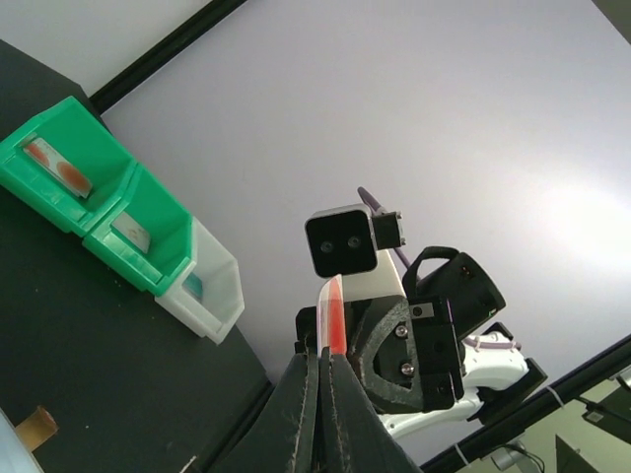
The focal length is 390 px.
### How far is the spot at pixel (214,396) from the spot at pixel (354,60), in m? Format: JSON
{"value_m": 0.680}

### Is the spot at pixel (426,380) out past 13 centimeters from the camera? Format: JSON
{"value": true}

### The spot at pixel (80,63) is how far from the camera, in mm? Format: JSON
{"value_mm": 758}

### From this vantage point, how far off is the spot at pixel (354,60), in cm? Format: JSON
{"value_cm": 79.7}

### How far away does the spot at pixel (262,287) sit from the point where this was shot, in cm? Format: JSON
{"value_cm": 79.2}

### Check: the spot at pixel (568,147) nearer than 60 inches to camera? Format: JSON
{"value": true}

